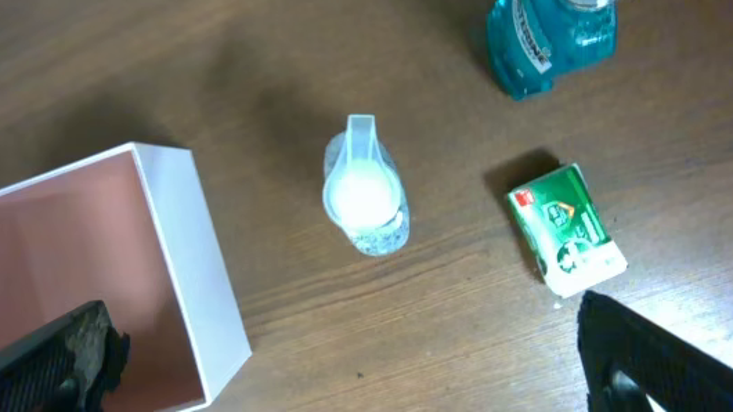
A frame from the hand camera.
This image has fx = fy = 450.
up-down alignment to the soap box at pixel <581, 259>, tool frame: down by 129 millimetres
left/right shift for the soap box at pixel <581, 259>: right by 185 millimetres
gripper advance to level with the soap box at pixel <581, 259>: 197 millimetres
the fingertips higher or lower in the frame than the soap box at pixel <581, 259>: lower
